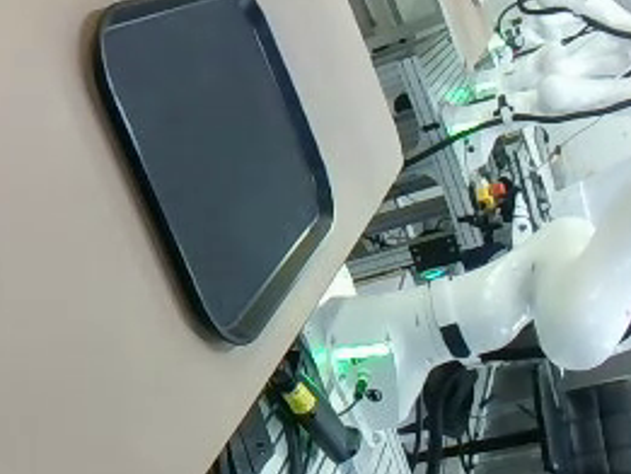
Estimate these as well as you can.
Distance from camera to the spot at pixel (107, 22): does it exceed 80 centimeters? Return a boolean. false
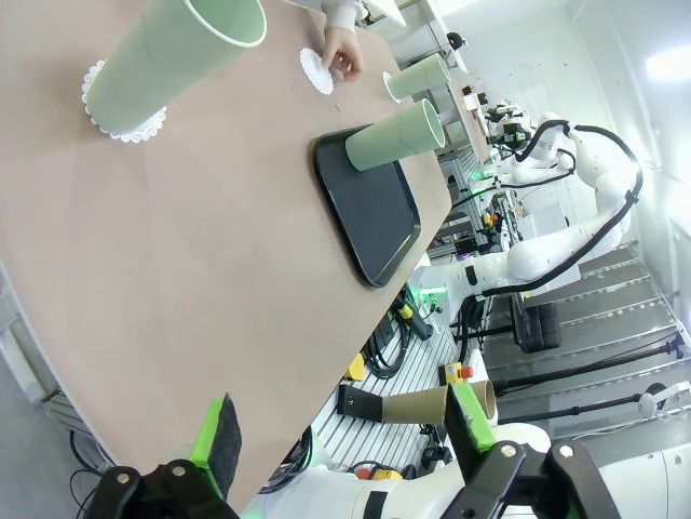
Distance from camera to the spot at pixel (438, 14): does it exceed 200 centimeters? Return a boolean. true
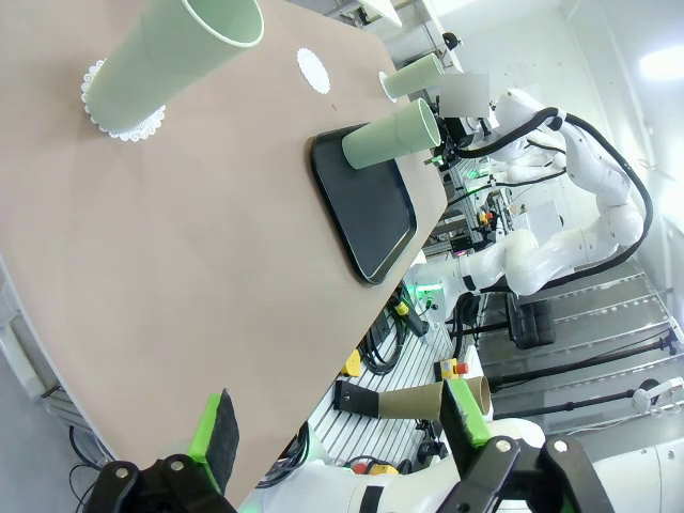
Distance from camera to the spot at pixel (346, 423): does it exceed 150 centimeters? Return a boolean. false
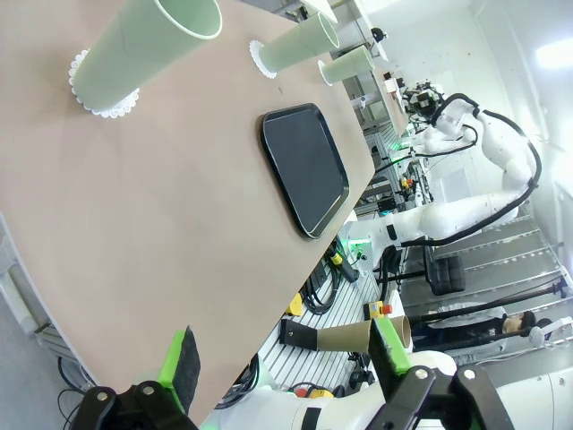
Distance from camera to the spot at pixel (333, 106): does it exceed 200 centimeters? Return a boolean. false
